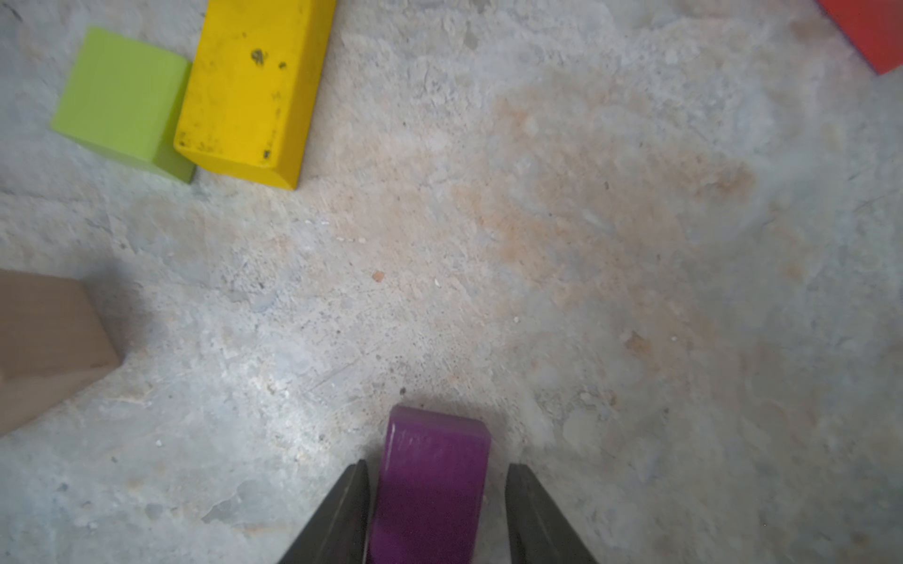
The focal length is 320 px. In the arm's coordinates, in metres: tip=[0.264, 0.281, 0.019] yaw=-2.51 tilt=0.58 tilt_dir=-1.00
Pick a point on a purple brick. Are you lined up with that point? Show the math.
Purple brick: pixel (437, 447)
Where the gripper would land: (441, 475)
Offset right in the picture ≈ -0.002 m
Offset up in the picture ≈ 0.011 m
Picture right, in the arm's axes = (cos(yaw), sin(yaw)) = (cos(-2.51), sin(-2.51)) = (-0.807, -0.590)
Picture up, in the arm's axes = (-sin(yaw), cos(yaw)) = (0.590, -0.807)
Move = offset right * picture right + offset up * picture up = -0.002 * (-0.807, -0.590) + 0.011 * (0.590, -0.807) = (0.008, -0.008) m
Target = tip + move = (0.264, 0.281) + (0.008, -0.008) = (0.272, 0.273) m
Length of the move = sqrt(0.008^2 + (-0.008)^2) = 0.011 m
Lined up (within 0.02 m)? 0.011 < 0.02, so yes
